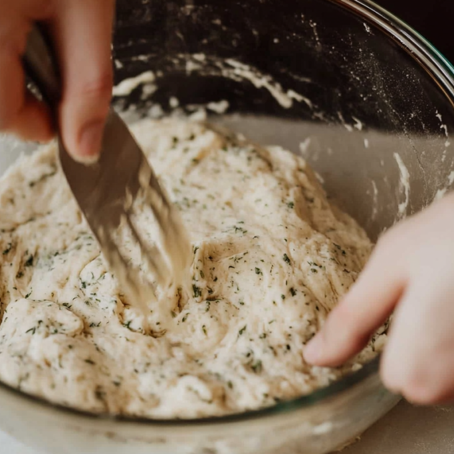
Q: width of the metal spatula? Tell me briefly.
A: The real-world width of the metal spatula is close to 0.035m.
